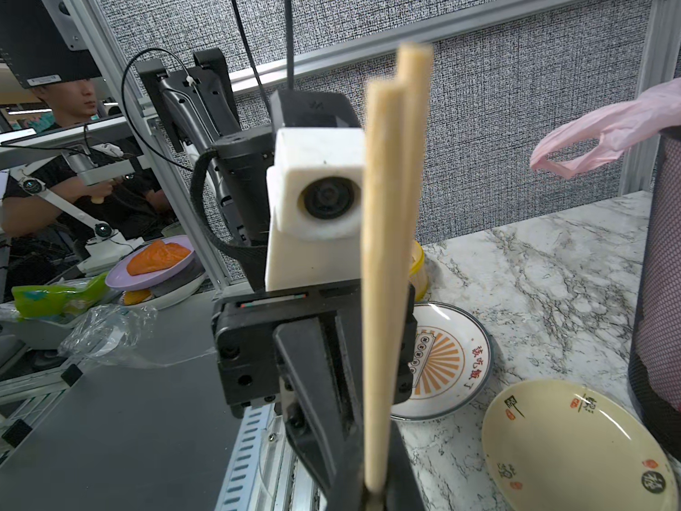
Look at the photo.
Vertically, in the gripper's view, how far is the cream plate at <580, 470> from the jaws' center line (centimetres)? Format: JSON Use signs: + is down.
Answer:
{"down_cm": 20.1}
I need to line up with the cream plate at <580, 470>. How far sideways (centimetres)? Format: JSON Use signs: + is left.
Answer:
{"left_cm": -19.2}
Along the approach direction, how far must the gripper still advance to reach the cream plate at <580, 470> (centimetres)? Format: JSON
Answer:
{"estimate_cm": 11.8}
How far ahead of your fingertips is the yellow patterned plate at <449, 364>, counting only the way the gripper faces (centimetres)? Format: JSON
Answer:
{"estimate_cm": 25.6}
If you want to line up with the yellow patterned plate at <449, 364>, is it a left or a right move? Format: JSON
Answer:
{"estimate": "right"}
